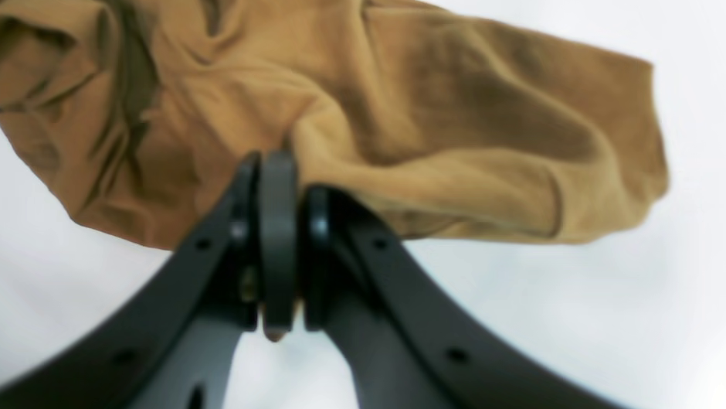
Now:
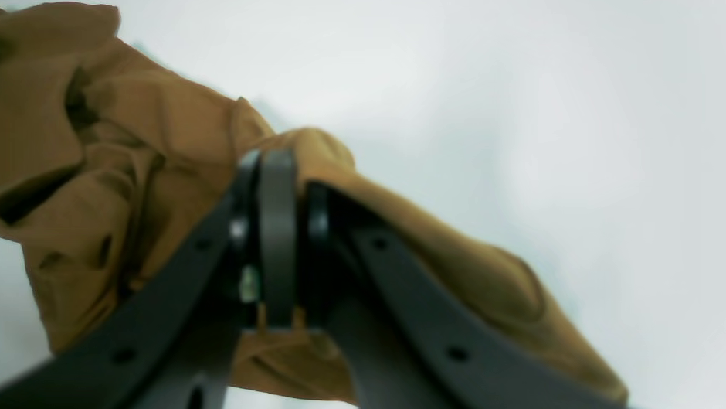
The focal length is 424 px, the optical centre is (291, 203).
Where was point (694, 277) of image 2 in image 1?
out of view
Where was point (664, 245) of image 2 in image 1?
out of view
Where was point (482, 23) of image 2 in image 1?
out of view
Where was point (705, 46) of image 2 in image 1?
out of view
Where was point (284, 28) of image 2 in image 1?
out of view
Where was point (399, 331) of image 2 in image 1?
on the gripper
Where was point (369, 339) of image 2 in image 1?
on the gripper
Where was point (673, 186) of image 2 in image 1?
out of view
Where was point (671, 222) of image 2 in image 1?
out of view
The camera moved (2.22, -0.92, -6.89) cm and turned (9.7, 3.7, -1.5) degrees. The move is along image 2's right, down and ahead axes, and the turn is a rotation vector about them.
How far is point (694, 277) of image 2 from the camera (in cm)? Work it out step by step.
Match in image 1: out of view, so can't triangulate
Depth by eye: about 23.1 cm
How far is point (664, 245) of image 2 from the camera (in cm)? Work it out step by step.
Match in image 1: out of view, so can't triangulate
Depth by eye: about 23.8 cm
